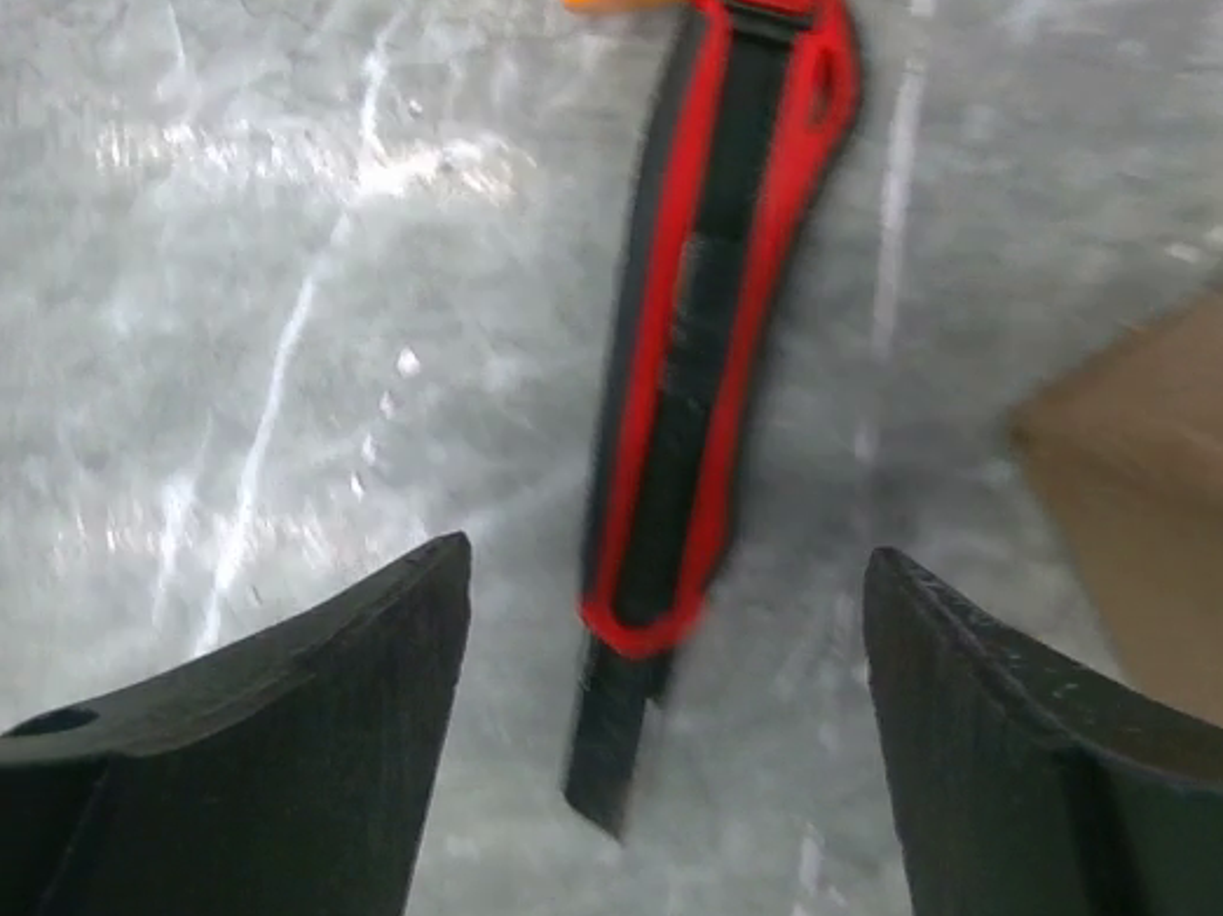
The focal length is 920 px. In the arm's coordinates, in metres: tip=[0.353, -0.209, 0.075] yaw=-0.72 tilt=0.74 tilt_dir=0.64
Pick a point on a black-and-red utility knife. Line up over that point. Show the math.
Black-and-red utility knife: at (760, 97)
Where the gripper would land: (639, 509)
Offset right in the image ≈ 0.022 m
Offset up in the image ≈ 0.081 m
Image right, in the arm's axes = (cos(yaw), sin(yaw)) = (cos(-0.72), sin(-0.72)) = (0.752, -0.659)
Image up, in the arm's axes = (-sin(yaw), cos(yaw)) = (0.659, 0.752)
Move = offset right * image right + offset up * image up = 0.022 * (0.752, -0.659) + 0.081 * (0.659, 0.752) = (0.070, 0.046) m
Target = tip + move = (0.353, -0.209) + (0.070, 0.046) = (0.423, -0.163) m
Distance to move = sqrt(0.070^2 + 0.046^2) = 0.084 m
Already lined up (within 0.02 m)? 0.084 >= 0.02, so no
